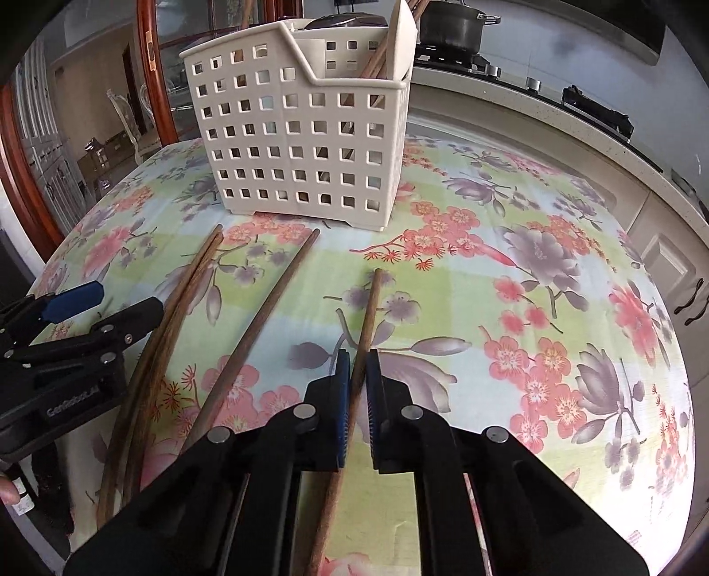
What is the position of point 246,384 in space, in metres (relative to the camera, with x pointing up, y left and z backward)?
(-0.046, 0.055, -0.124)

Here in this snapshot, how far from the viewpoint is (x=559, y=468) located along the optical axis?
90 mm

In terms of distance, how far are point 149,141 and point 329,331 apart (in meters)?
2.588

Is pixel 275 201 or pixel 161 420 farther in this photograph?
pixel 275 201

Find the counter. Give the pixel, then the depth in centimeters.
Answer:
(554,221), 22.3 centimeters

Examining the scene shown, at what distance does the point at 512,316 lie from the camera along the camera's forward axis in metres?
0.151

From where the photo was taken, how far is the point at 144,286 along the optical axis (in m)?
0.165

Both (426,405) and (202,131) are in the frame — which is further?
(202,131)

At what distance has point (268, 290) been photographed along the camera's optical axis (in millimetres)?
163

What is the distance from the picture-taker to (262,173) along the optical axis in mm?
179

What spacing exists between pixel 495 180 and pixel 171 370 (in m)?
0.345

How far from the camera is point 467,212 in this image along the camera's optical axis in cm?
21.9

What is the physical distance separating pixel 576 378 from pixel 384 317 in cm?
12.9

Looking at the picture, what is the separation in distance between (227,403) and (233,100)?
0.180 m

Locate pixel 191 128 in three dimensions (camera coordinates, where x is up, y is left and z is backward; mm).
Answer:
(828, 831, -1009)

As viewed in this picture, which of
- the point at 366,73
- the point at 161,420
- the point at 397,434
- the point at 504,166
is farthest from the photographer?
the point at 504,166

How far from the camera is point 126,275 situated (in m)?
0.173

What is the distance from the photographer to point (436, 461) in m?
0.057
